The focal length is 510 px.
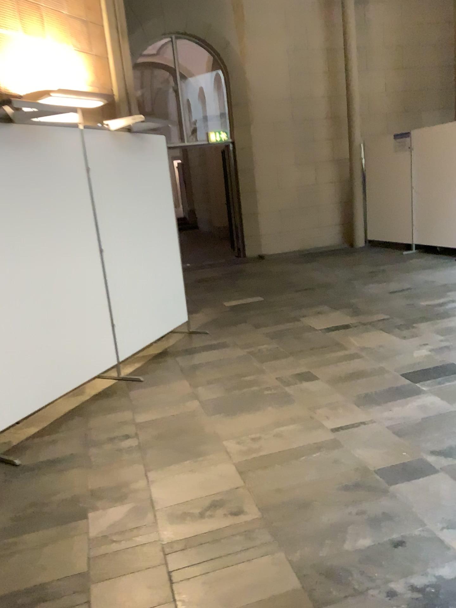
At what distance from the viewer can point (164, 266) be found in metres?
4.76

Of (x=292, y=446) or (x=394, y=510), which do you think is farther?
(x=292, y=446)

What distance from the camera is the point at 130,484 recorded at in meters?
2.59

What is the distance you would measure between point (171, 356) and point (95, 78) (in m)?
2.43

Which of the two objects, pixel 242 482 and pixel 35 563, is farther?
pixel 242 482

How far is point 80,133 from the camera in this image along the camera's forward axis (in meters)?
3.68

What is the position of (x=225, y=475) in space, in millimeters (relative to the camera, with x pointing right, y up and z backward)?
(-17, -883, -2582)

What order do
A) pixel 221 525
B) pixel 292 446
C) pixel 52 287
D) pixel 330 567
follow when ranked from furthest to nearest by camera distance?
pixel 52 287
pixel 292 446
pixel 221 525
pixel 330 567

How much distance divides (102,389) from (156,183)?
6.38 ft

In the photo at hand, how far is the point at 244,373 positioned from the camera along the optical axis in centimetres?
390

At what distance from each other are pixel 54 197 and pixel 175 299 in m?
1.81

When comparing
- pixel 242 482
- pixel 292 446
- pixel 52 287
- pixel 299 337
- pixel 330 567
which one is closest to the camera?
pixel 330 567

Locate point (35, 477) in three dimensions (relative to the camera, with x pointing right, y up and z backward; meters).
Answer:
(-1.05, -0.95, -2.75)

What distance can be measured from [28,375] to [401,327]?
3.16 meters

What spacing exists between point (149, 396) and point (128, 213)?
1.54m

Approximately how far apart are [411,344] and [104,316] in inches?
97.9

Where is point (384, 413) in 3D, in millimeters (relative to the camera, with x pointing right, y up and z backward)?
(935, -666, -3031)

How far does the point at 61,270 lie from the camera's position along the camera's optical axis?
3.49 metres

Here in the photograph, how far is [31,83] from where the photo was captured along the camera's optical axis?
11.8 ft

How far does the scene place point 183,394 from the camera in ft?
11.9

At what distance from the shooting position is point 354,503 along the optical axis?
2248 millimetres

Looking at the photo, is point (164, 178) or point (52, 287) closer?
point (52, 287)

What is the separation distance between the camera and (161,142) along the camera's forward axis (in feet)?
15.4
